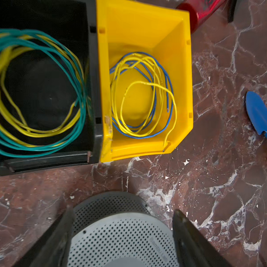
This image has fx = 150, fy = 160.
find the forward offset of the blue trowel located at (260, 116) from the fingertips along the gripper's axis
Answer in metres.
0.257 metres

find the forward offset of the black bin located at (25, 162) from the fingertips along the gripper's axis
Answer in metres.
0.086 metres

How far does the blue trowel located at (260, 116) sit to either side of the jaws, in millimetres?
321 millimetres right

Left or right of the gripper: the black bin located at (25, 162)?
Left

